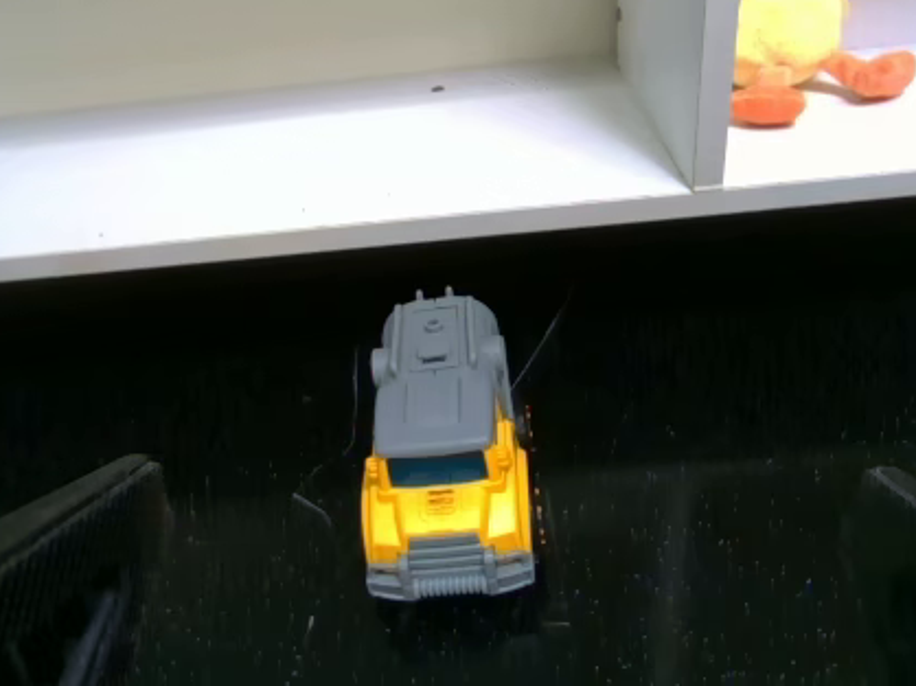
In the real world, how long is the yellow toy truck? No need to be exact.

11 cm

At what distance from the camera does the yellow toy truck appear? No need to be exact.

23 cm

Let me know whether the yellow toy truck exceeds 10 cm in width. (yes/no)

no

